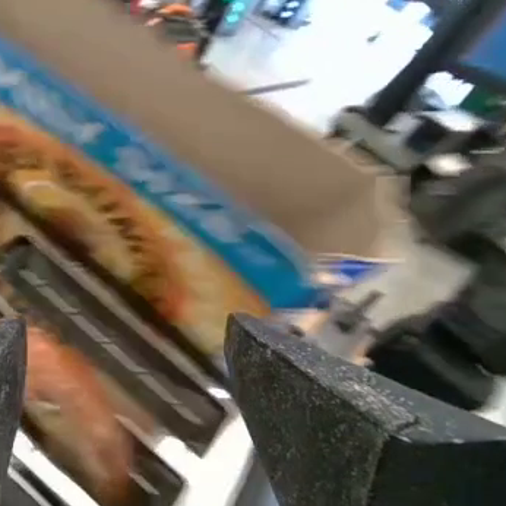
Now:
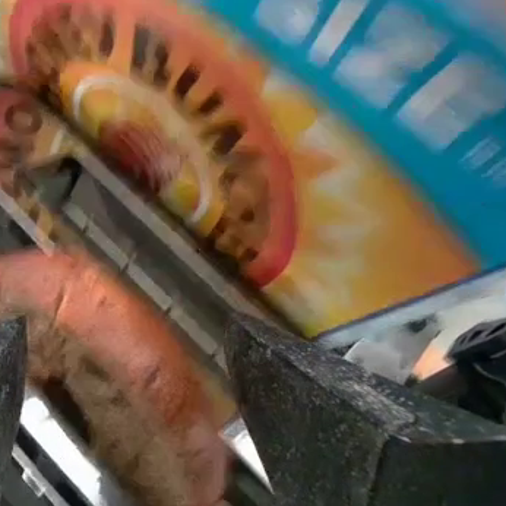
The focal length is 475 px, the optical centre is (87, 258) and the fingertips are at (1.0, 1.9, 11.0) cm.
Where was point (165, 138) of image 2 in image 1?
[87, 222]
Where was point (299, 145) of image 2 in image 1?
[164, 235]
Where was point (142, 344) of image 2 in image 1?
[72, 375]
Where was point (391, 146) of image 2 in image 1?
[208, 241]
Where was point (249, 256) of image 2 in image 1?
[157, 299]
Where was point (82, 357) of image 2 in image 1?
[31, 386]
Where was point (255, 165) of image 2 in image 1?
[145, 244]
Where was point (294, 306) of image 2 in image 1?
[193, 333]
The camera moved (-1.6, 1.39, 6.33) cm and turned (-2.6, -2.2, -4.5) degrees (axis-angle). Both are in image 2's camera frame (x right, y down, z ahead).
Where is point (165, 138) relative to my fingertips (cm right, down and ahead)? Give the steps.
Match in image 1: (87, 222)
Lens distortion: small
With the camera's turn undone = (87, 222) rotated by (2.6, 2.2, 4.5) degrees = (109, 201)
Disparity in y = 201 − 138 = 63 px
Pixels from centre = 201 − 258 = -57 px
Depth = (focal length × move down − pixels from centre × move ahead) ÷ disparity = (475 × 1.39 − (-57) × 6.33) ÷ 63 = (660.25 − (-360.81)) ÷ 63 = 1021.06 ÷ 63 = 16.2 cm
Right of the camera = (x − centre x) × depth ÷ focal length = (165 − 87) × 16.2 ÷ 475 = 2.7 cm
Down from the camera = (y − centre y) × depth ÷ focal length = (138 − 258) × 16.2 ÷ 475 = -4.1 cm
From the fingertips = (right, down, depth) − fingertips = (2.7, -4.1, 16.2) − (1.0, 1.9, 11.0) = (1.7, -6.0, 5.2) cm
If I closed now, would that point be between the fingertips? no
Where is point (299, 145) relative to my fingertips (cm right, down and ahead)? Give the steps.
Match in image 1: (164, 235)
Lens distortion: small
With the camera's turn undone = (164, 235) rotated by (2.6, 2.2, 4.5) degrees = (186, 220)
Disparity in x = 186 − 299 = -113 px
Pixels from centre = 186 − 87 = 99 px
Depth = (focal length × move right − pixels from centre × move ahead) ÷ disparity = (475 × (-1.6) − 99 × 6.33) ÷ (-113) = (-760 − 626.67) ÷ (-113) = -1386.67 ÷ (-113) = 12.3 cm
Right of the camera = (x − centre x) × depth ÷ focal length = (299 − 87) × 12.3 ÷ 475 = 5.5 cm
Down from the camera = (y − centre y) × depth ÷ focal length = (145 − 258) × 12.3 ÷ 475 = -2.9 cm
From the fingertips = (right, down, depth) − fingertips = (5.5, -2.9, 12.3) − (1.0, 1.9, 11.0) = (4.5, -4.8, 1.3) cm
If I closed now, would that point be between the fingertips? no
